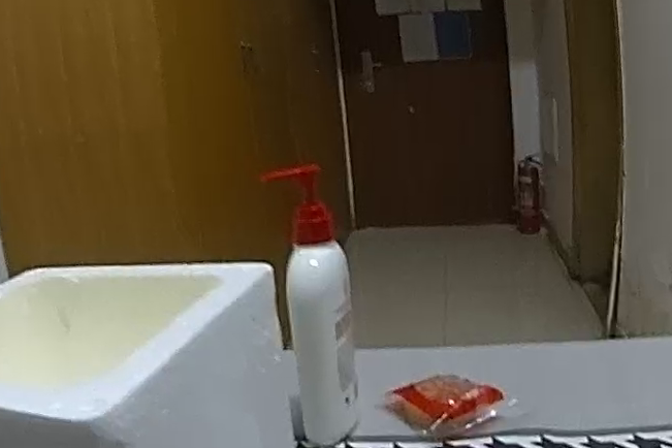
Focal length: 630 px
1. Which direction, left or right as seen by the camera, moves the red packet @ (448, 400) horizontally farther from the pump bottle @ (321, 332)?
right
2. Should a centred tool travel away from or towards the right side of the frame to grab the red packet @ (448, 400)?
towards
